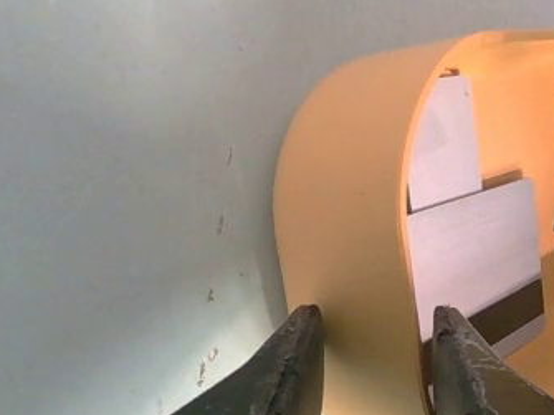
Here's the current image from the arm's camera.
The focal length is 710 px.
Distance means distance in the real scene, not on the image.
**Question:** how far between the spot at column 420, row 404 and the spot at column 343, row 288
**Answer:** 1.1 inches

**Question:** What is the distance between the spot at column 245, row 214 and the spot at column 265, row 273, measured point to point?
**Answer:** 0.6 inches

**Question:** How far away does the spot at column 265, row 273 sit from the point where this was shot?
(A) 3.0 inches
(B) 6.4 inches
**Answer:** (B)

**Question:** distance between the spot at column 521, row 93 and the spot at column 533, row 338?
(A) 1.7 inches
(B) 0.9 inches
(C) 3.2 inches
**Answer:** (C)

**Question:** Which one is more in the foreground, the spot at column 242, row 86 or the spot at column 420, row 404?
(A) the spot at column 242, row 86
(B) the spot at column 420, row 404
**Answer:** (B)

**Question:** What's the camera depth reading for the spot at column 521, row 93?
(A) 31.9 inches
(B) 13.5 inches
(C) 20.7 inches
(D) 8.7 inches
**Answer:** (D)

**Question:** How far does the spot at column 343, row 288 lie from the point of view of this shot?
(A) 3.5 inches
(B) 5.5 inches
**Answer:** (B)

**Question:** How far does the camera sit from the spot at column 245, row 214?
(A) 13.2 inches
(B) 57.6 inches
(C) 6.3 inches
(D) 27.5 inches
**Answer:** (C)

